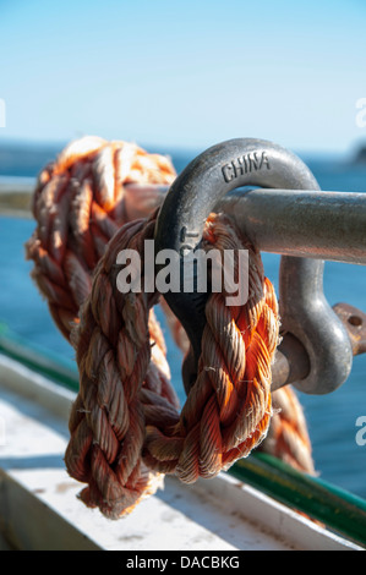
how wide the metal shackle is?

13.3cm

What distance separates the coiled rope @ column 134, row 339 from the camera?

79.5cm

how long the metal shackle in real life

18.8cm

